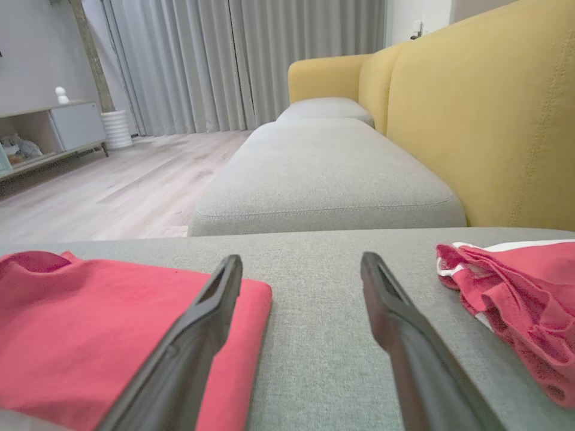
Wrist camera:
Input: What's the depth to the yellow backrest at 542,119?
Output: 0.419 m
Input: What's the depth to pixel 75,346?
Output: 0.177 m
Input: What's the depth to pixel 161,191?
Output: 1.770 m
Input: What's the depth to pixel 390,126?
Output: 1.372 m
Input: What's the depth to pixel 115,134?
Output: 3.053 m
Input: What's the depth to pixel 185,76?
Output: 3.535 m
